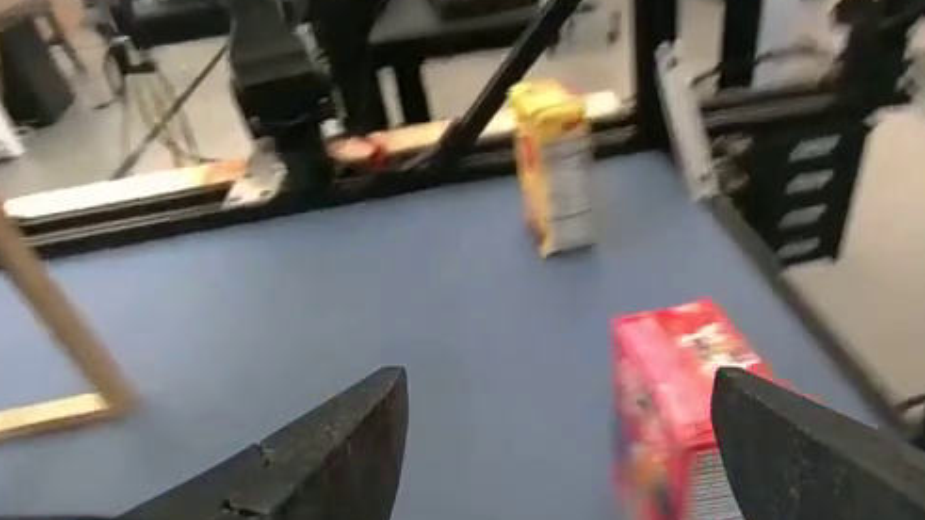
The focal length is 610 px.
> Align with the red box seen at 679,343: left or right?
Right.
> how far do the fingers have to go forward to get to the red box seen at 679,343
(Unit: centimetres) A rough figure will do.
About 12 centimetres.
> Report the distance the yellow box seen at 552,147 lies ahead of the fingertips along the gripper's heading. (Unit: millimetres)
About 358 millimetres.
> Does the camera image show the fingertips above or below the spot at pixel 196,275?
Below.
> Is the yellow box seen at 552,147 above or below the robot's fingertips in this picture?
Above.
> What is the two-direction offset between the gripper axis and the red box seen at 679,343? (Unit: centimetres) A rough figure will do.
Right: 6 centimetres and down: 5 centimetres.
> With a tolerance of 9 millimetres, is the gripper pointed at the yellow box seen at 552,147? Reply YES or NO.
NO.
